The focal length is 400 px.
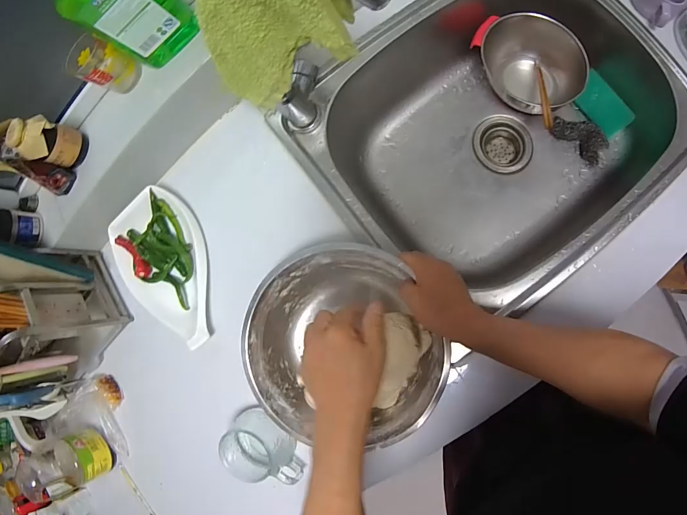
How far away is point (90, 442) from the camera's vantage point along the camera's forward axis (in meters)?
0.58

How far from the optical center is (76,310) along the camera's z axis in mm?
529

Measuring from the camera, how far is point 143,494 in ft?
2.01

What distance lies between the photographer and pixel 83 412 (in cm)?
60.9

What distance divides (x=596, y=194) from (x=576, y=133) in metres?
0.12

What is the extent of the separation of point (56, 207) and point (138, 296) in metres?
0.22

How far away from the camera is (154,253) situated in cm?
59.7

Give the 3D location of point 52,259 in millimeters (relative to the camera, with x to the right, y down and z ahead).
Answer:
(-486, -8, 536)

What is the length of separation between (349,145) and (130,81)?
379mm

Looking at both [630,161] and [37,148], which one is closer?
[37,148]

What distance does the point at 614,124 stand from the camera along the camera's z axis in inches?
23.70

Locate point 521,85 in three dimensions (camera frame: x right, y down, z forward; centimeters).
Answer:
(34.1, -33.9, 66.3)

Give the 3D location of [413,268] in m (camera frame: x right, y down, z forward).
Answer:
(0.074, 0.011, 0.418)

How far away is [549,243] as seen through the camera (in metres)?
0.64

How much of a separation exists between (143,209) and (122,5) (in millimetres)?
333

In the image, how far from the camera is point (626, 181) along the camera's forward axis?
1.975 feet

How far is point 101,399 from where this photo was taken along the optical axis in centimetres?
62.0

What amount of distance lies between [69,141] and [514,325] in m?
0.64

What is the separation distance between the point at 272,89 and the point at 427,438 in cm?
48.6
